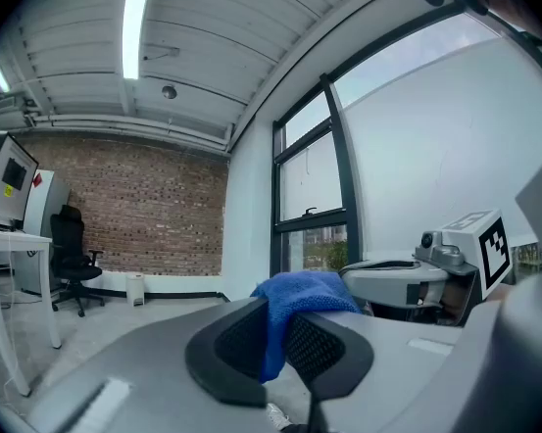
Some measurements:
Say how far the spot at pixel 322,115 is from the spot at pixel 399,275. (Unit: centimeters) Digits only. 166
Please compute the straight-line distance between the spot at pixel 224,248 and the spot at pixel 387,263. (Unit: centimeters) Digits only. 231
So which is further, the spot at pixel 387,263 or the spot at pixel 322,115? spot at pixel 322,115
Along the viewing direction, how far away is the spot at pixel 224,248? (Unit: centimeters) Digits only. 224
farther from camera: the spot at pixel 399,275 or the spot at pixel 255,220? spot at pixel 255,220
Distance, the spot at pixel 313,258 to the spot at pixel 197,236? (Unit: centimeters) Digits only. 182
am i right that the spot at pixel 313,258 is further from camera than the spot at pixel 197,236
(yes/no) No.
